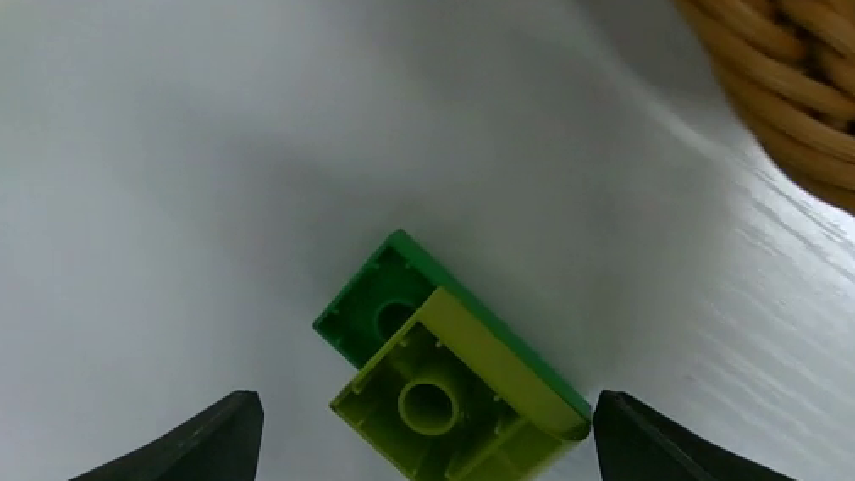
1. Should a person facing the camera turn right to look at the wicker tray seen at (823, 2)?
no
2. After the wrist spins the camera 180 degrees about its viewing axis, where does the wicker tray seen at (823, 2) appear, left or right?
left
